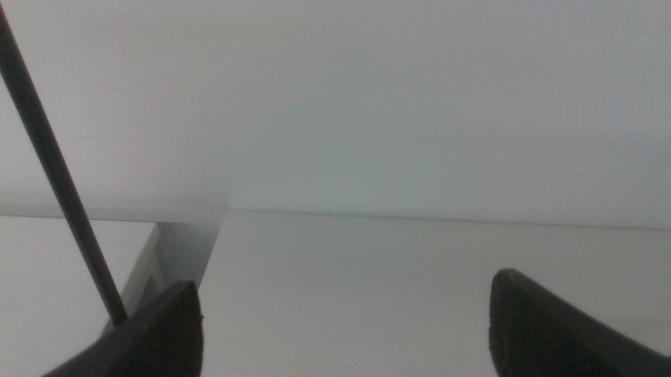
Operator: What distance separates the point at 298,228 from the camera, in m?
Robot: 0.718 meters
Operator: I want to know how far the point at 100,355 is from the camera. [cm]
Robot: 8.3 centimeters
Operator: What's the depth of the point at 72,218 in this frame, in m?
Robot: 0.408 meters
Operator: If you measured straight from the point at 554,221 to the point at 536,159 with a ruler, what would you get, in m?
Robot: 0.123 meters
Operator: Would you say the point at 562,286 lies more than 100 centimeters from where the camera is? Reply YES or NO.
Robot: NO
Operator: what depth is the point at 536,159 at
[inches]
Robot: 25.5 inches
